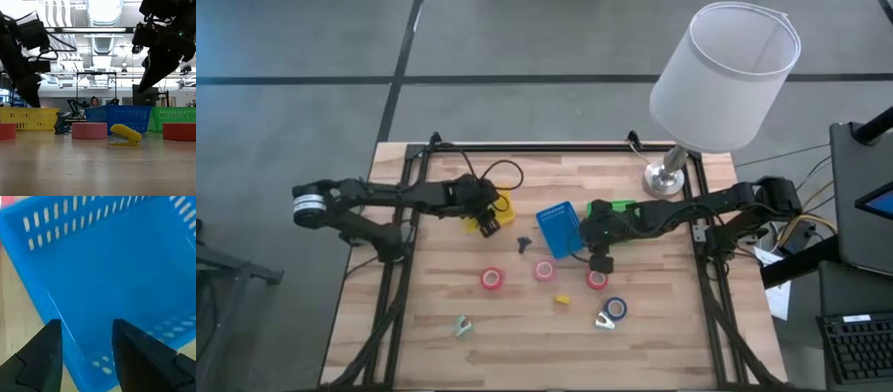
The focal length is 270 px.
Any idea how far the point at (69, 390) is from the point at (8, 198)?
A: 31.1 cm
B: 14.3 cm
B
How far does the camera sit from the blue basket @ (152, 255)?
A: 22.2 cm
B: 38.1 cm
C: 13.0 cm
D: 65.2 cm
A
How far is the point at (8, 198) from me, looking through this camera?
A: 63.7 cm
B: 18.9 cm
C: 34.7 cm
B
